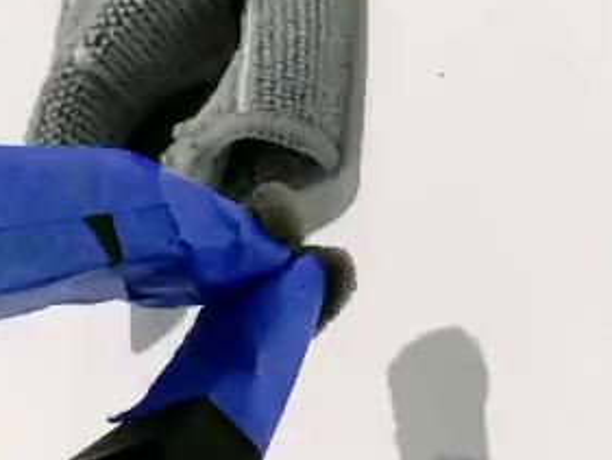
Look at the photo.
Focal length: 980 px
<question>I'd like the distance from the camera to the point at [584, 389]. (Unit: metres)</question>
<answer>Around 0.127 m</answer>
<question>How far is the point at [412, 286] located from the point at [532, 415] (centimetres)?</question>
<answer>Around 3.2 cm</answer>
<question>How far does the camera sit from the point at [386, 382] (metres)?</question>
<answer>Around 0.157 m</answer>
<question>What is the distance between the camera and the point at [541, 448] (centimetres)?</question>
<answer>Around 13.0 cm</answer>
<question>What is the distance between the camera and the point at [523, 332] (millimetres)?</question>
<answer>Around 137 mm</answer>
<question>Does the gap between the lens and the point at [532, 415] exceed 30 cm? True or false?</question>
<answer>False</answer>
